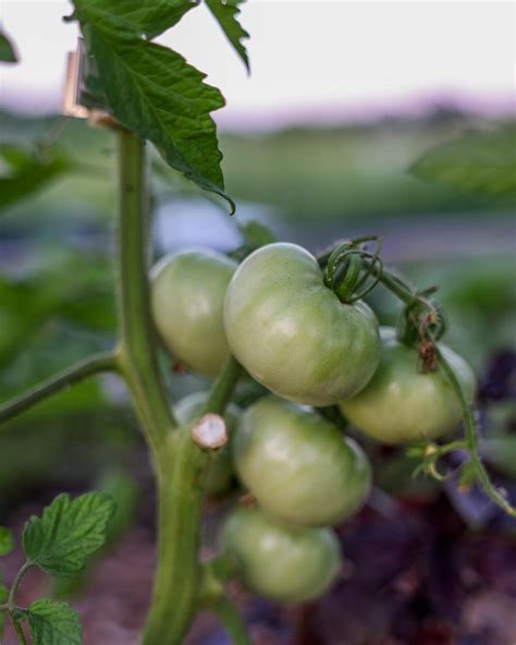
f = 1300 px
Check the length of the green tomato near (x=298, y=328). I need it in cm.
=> I'd say 6.8cm.
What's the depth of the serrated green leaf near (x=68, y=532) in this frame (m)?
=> It's about 0.506m away.
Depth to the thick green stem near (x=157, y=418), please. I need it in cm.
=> Estimated at 62.2cm.
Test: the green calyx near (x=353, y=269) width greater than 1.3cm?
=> yes
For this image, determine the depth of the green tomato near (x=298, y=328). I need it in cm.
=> Its depth is about 51.3cm.
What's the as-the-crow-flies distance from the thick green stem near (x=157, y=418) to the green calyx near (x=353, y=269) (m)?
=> ~0.147m
